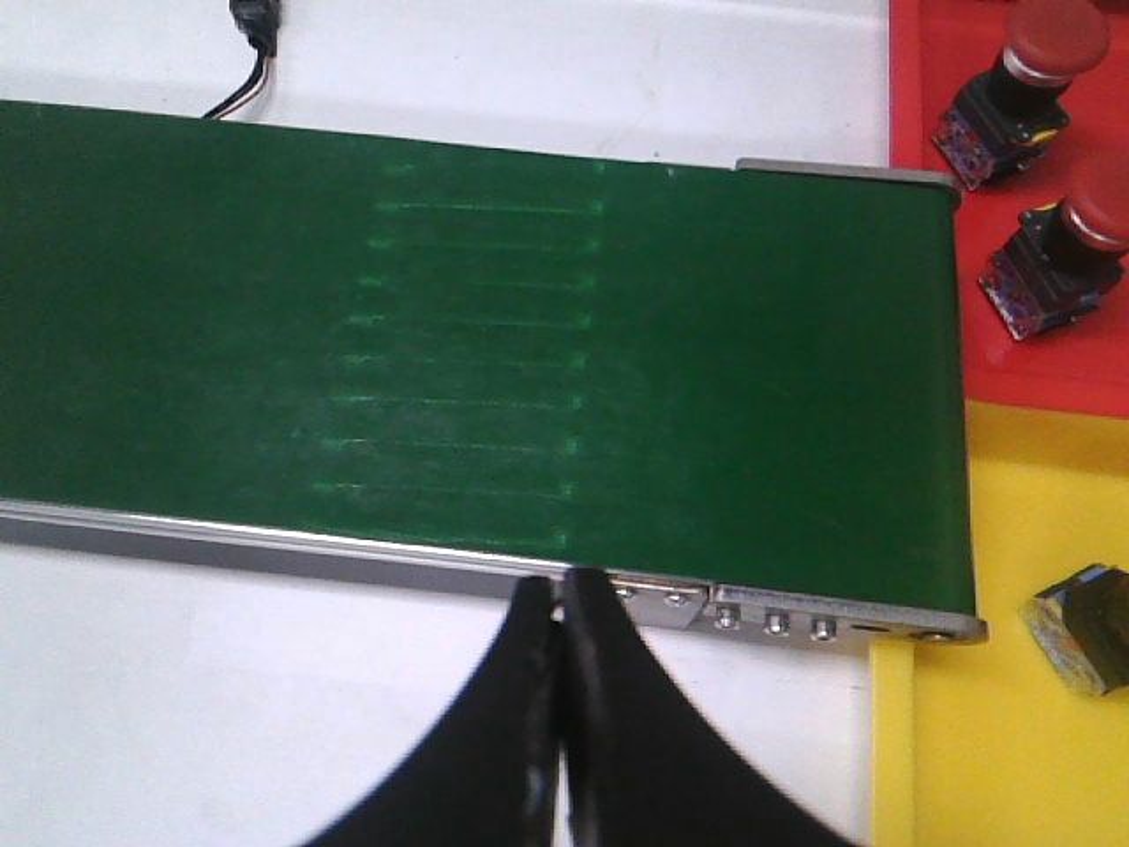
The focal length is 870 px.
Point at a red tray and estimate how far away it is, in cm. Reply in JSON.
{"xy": [1071, 369], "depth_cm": 34.9}
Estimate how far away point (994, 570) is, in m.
0.321
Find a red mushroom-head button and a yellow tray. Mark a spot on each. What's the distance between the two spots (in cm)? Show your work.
Red mushroom-head button: pixel (1061, 36), depth ≈ 31.9 cm
Yellow tray: pixel (994, 757), depth ≈ 29.6 cm
Gap in the image plane ≈ 25.6 cm
Depth gap = 31.9 − 29.6 = 2.3 cm
Distance = √(gap in the image plane² + depth gap²) = √(25.6² + 2.3²) = 25.7 cm
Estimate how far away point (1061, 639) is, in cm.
29.5
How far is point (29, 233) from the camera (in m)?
0.302
